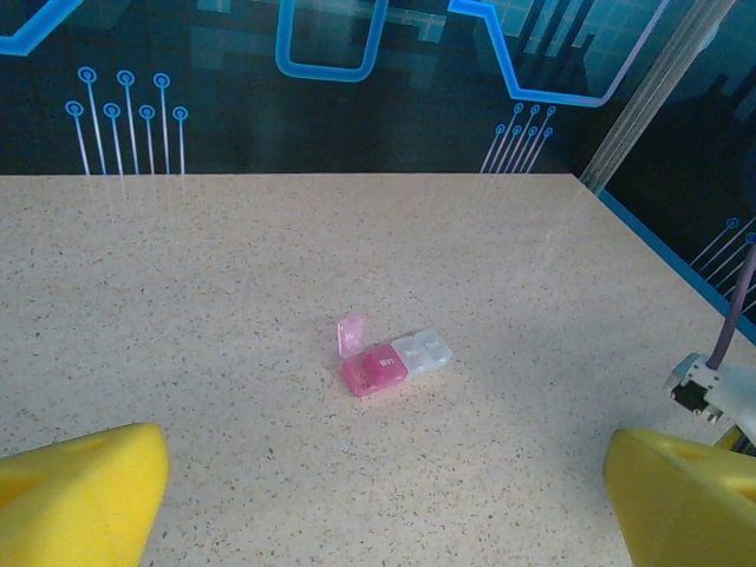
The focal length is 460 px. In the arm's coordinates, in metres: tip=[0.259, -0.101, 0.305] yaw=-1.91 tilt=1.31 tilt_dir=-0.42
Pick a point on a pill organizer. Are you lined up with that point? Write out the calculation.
Pill organizer: at (384, 365)
Spot straight below the gripper: below the picture
Error right in the picture: about 0.073 m
Error up in the picture: about 0.230 m
Picture right, in the arm's axes = (cos(yaw), sin(yaw)) = (cos(-1.91), sin(-1.91)) = (-0.333, -0.943)
Picture up, in the arm's axes = (-sin(yaw), cos(yaw)) = (0.943, -0.333)
Move = error right * picture right + error up * picture up = 0.073 * (-0.333, -0.943) + 0.230 * (0.943, -0.333) = (0.193, -0.145) m
Goal = tip + move = (0.259, -0.101) + (0.193, -0.145) = (0.452, -0.246) m
Distance to move = sqrt(0.193^2 + (-0.145)^2) = 0.241 m
Lined up (within 0.02 m)? 0.241 >= 0.02, so no
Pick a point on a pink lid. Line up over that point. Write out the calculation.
Pink lid: at (352, 325)
Spot straight below the gripper: below the picture
Error right in the picture: about 0.035 m
Error up in the picture: about 0.256 m
Picture right, in the arm's axes = (cos(yaw), sin(yaw)) = (cos(-1.91), sin(-1.91)) = (-0.333, -0.943)
Picture up, in the arm's axes = (-sin(yaw), cos(yaw)) = (0.943, -0.333)
Move = error right * picture right + error up * picture up = 0.035 * (-0.333, -0.943) + 0.256 * (0.943, -0.333) = (0.230, -0.118) m
Goal = tip + move = (0.259, -0.101) + (0.230, -0.118) = (0.489, -0.219) m
Distance to move = sqrt(0.230^2 + (-0.118)^2) = 0.259 m
Already lined up (within 0.02 m)? 0.259 >= 0.02, so no
